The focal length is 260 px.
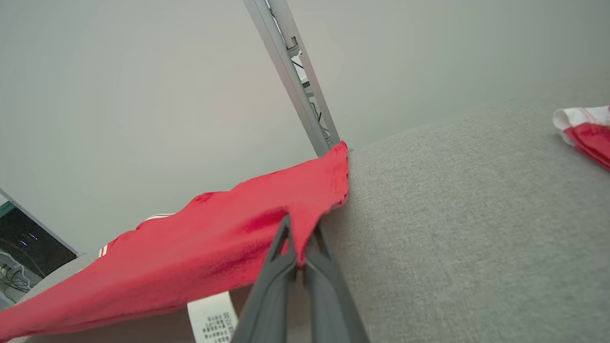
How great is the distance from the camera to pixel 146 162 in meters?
0.696

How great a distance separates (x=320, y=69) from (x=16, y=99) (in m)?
0.764

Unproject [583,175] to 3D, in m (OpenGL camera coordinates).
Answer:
(0.174, -0.002, -0.159)

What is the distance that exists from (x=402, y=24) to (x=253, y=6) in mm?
286

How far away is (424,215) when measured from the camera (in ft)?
0.600

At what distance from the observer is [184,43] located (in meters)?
0.552

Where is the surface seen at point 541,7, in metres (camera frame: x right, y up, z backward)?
(0.424, 0.294, -0.477)

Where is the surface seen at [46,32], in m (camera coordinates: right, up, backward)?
(-0.556, 0.301, -0.540)

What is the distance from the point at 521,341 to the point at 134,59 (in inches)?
28.80

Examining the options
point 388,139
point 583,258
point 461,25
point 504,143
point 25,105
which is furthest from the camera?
point 25,105

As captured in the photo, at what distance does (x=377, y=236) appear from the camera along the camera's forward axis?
0.598 feet

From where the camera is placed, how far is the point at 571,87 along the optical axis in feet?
0.843

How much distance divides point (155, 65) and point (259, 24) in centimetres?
24.8

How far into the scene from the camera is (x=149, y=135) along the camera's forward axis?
65.6 centimetres

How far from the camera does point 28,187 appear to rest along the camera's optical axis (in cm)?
76.3

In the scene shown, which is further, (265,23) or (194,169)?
(194,169)

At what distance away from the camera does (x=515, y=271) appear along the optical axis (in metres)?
0.127

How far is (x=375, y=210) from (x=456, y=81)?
48.1 cm

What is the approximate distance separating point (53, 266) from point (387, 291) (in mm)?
1740

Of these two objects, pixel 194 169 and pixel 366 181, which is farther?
pixel 194 169

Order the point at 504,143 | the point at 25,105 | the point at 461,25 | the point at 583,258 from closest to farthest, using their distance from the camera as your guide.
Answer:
the point at 583,258 → the point at 504,143 → the point at 461,25 → the point at 25,105

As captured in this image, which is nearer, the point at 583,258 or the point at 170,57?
the point at 583,258

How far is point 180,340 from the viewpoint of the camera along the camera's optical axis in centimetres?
17.2
